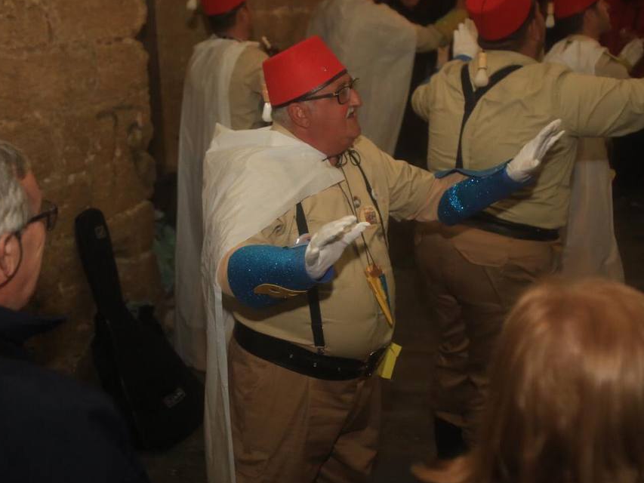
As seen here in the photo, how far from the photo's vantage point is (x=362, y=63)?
5.53 meters

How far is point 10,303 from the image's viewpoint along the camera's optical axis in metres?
1.63

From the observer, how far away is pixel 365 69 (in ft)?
18.2

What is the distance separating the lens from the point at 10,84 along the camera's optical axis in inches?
134

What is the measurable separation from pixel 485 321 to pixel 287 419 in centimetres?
108

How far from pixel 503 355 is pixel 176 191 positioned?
178 inches

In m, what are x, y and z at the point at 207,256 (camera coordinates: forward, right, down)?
(2.54, -0.34, 0.05)

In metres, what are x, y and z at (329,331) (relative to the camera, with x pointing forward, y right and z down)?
(2.49, 0.02, 0.26)

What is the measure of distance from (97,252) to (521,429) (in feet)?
9.39

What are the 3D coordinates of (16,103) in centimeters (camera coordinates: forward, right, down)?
(343, -125, -56)

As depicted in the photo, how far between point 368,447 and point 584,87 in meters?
1.47

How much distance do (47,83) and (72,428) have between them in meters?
2.50

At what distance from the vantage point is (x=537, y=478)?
1.27 metres

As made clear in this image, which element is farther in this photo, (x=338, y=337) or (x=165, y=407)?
(x=165, y=407)

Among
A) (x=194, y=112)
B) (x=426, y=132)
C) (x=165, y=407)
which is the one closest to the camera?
(x=165, y=407)

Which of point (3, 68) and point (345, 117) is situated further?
point (3, 68)

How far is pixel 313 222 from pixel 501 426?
4.01ft

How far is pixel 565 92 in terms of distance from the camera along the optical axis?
3.06 metres

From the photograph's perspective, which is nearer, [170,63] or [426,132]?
[170,63]

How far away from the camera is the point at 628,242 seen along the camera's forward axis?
6414mm

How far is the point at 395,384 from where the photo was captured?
4.37 m

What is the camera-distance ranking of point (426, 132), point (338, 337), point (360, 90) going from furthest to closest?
point (426, 132), point (360, 90), point (338, 337)

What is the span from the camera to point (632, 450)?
123cm
